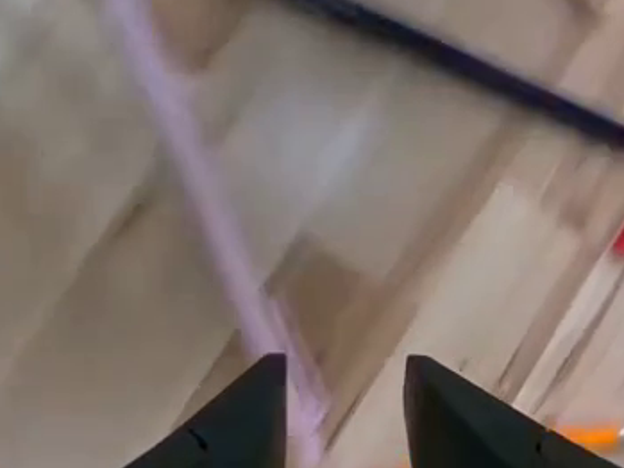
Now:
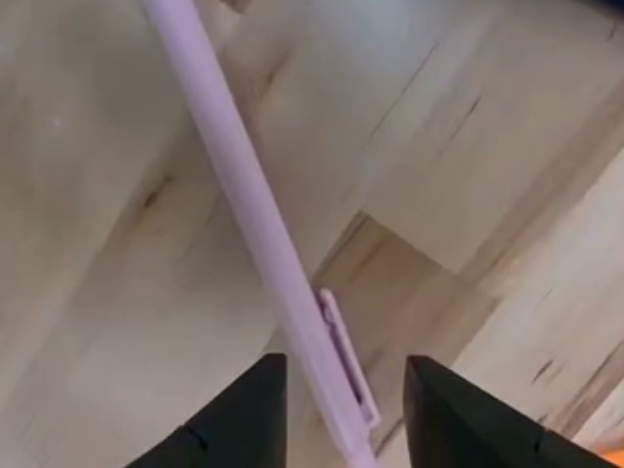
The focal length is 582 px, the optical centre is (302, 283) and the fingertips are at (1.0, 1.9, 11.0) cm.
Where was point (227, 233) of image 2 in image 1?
[191, 250]
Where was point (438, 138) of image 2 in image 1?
[356, 176]
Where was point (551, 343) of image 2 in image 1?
[466, 343]
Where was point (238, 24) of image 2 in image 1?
[196, 88]
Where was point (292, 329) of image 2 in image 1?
[248, 331]
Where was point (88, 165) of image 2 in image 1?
[77, 190]
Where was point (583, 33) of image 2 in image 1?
[455, 102]
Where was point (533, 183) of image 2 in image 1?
[433, 211]
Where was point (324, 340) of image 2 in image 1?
[276, 340]
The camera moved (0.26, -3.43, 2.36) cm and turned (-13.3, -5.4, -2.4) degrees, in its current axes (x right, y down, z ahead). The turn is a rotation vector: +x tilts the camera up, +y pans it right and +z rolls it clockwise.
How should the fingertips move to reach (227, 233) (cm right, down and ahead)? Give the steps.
In image 1: (191, 250)
Lens distortion: small
With the camera's turn undone = (191, 250) rotated by (13.3, 5.4, 2.4) degrees = (248, 108)
Parallax in y = 108 - 233 = -125 px
Pixels from centre = 108 - 283 = -175 px
Depth = (focal length * move down - pixels from centre * move ahead) / parallax = (582 * (-3.43) - (-175) * 2.36) / (-125) = (-1996.26 - (-413)) / (-125) = -1583.26 / (-125) = 12.7 cm
Right of the camera = (x - centre x) * depth / focal length = (227 - 302) * 12.7 / 582 = -1.6 cm
Down from the camera = (y - centre y) * depth / focal length = (233 - 283) * 12.7 / 582 = -1.1 cm
Offset = (right, down, depth) - fingertips = (-1.6, -1.1, 12.7) - (1.0, 1.9, 11.0) = (-2.6, -3.0, 1.7) cm
If I closed now, would that point be between the fingertips? no
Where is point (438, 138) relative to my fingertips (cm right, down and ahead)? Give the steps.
In image 1: (356, 176)
Lens distortion: small
With the camera's turn undone = (356, 176) rotated by (13.3, 5.4, 2.4) degrees = (426, 28)
Parallax in y = 28 - 138 = -110 px
Pixels from centre = 28 - 283 = -255 px
Depth = (focal length * move down - pixels from centre * move ahead) / parallax = (582 * (-3.43) - (-255) * 2.36) / (-110) = (-1996.26 - (-601.8)) / (-110) = -1394.46 / (-110) = 12.7 cm
Right of the camera = (x - centre x) * depth / focal length = (438 - 302) * 12.7 / 582 = 3.0 cm
Down from the camera = (y - centre y) * depth / focal length = (138 - 283) * 12.7 / 582 = -3.2 cm
Offset = (right, down, depth) - fingertips = (3.0, -3.2, 12.7) - (1.0, 1.9, 11.0) = (2.0, -5.1, 1.7) cm
If I closed now, would that point be between the fingertips? no
